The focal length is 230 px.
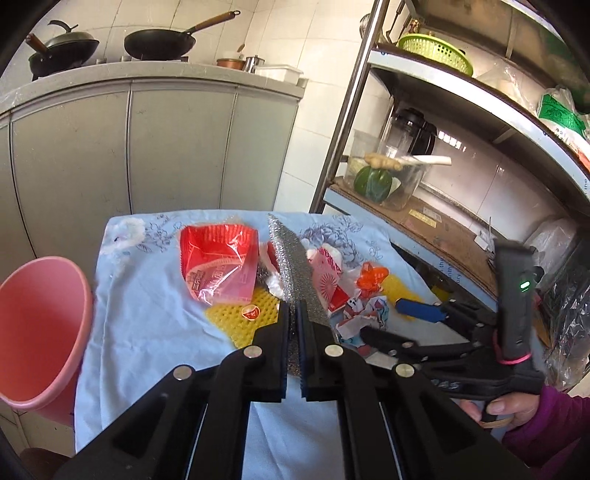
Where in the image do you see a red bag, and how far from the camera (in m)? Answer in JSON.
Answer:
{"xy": [218, 266], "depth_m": 0.211}

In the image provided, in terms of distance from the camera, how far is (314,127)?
0.947m

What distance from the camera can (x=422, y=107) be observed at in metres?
0.619

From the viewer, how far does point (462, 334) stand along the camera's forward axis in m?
0.167

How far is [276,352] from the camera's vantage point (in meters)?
0.081

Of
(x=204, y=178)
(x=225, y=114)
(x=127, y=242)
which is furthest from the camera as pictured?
(x=204, y=178)

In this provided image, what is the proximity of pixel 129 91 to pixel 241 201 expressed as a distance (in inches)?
28.41

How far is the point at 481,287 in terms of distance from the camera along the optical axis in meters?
0.388

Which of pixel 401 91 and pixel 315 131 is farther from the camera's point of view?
pixel 315 131

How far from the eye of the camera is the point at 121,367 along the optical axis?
0.144m

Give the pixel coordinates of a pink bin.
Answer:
(41, 329)

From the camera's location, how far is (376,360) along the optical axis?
187mm

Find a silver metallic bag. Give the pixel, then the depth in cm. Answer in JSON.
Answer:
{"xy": [295, 266], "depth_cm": 15.4}

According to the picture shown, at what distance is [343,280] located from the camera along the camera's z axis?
29.1cm

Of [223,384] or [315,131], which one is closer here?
[223,384]

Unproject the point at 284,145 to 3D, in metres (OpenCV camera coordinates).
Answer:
(-0.045, -0.520, 1.039)

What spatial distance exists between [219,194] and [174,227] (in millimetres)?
644

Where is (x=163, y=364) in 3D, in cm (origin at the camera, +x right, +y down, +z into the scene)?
(-12.0, 10.6, 16.6)

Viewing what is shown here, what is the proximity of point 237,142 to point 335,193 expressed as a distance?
507 mm

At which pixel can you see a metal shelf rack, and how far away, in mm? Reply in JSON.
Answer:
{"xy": [426, 229], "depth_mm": 503}

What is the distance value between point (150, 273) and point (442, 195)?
0.905 meters
